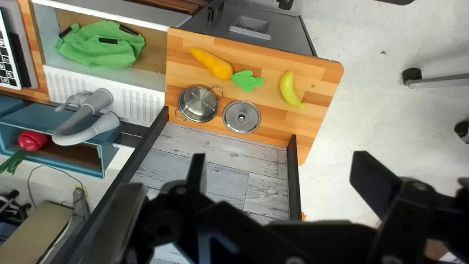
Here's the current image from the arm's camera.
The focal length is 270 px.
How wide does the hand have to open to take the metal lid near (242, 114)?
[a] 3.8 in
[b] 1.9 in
a
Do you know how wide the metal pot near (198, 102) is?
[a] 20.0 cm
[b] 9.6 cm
b
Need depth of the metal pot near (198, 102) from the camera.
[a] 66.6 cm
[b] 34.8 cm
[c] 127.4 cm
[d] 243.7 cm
a
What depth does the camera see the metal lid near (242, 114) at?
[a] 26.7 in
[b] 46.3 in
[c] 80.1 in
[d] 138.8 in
a
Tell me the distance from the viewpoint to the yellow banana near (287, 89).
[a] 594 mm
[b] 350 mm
a
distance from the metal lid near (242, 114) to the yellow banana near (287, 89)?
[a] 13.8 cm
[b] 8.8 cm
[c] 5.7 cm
a
